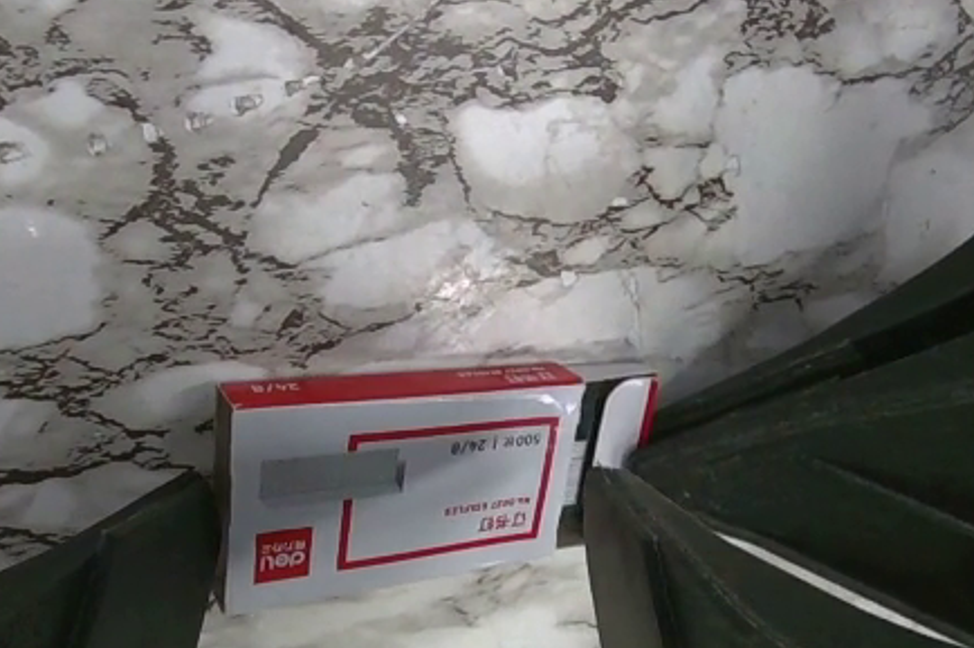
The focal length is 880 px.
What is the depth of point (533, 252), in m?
0.165
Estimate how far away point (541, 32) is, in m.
0.150
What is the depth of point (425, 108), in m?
0.145
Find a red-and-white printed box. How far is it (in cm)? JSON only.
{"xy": [360, 480], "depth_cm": 15.3}
